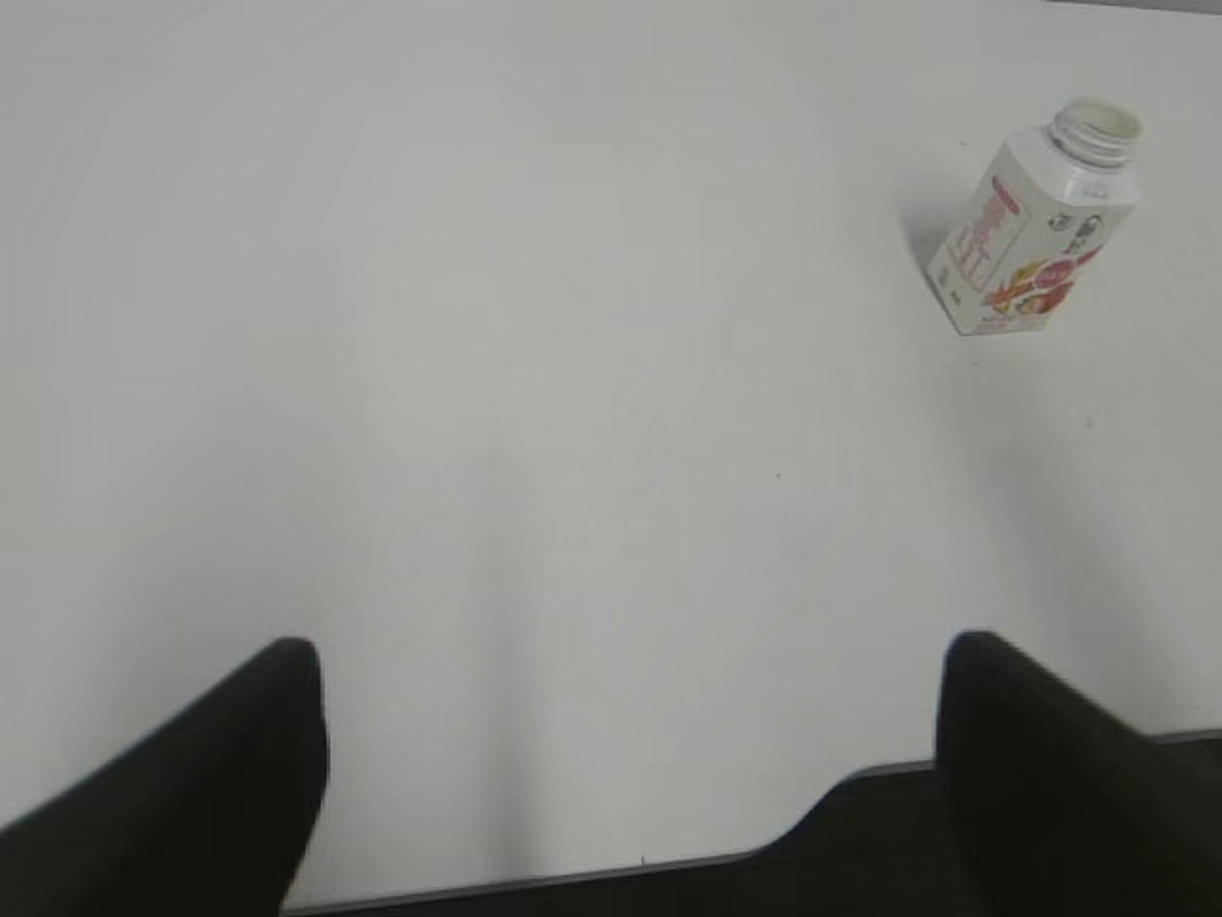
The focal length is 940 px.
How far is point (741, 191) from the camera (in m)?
0.524
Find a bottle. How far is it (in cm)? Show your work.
Pixel: (1054, 195)
Opposite edges: (956, 325), (1118, 107)
Size in pixels = √((1118 − 956)² + (325 − 107)²) = 272 px
True size ≈ 12.0 cm
Depth = focal length × true size ÷ size in pixels = 940 × 12.0 ÷ 272 = 41.5 cm
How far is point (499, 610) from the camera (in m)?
0.357
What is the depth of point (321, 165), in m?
0.489
